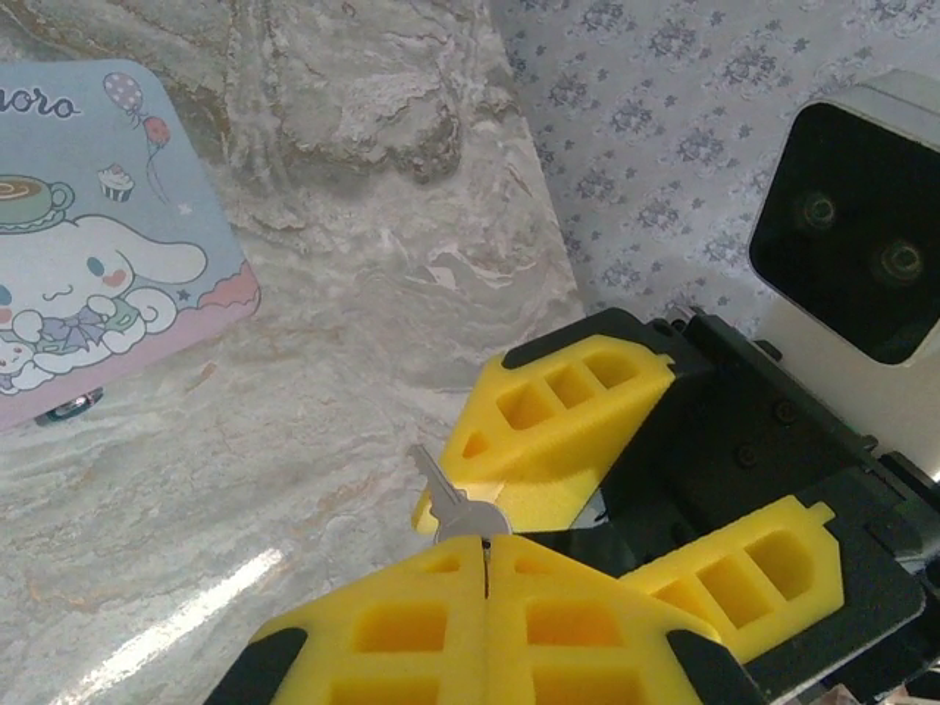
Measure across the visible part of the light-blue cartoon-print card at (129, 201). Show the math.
Physical span ≈ 14.2 cm
Edges: (129, 62), (129, 372)
Span in the image = 372 − 62 = 310 px
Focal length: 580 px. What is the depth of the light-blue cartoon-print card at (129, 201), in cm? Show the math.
Distance from the camera = focal length × physical span / span in the image = 580 × 14.2 / 310 = 26.6 cm
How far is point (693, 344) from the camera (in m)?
0.147
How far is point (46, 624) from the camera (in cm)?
27.0
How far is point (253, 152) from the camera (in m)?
0.390
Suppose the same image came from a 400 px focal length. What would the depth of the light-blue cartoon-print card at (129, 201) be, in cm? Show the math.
Distance from the camera = focal length × physical span / span in the image = 400 × 14.2 / 310 = 18.3 cm
